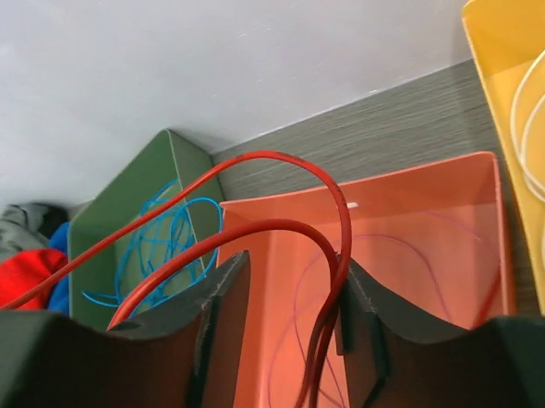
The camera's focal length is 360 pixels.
> Suppose the image is cut in two down the middle and only the right piece is saved. Is the part of the orange tray at x=429, y=233 in the saved piece?
yes
> To set a sponge in the same half of the image as the part of the green tray at x=134, y=184, should the robot put it in the right or left half?
left
> Someone directly in front of the camera, looking back at it, wants to face the yellow tray at x=510, y=31. Should they turn right or left?
left
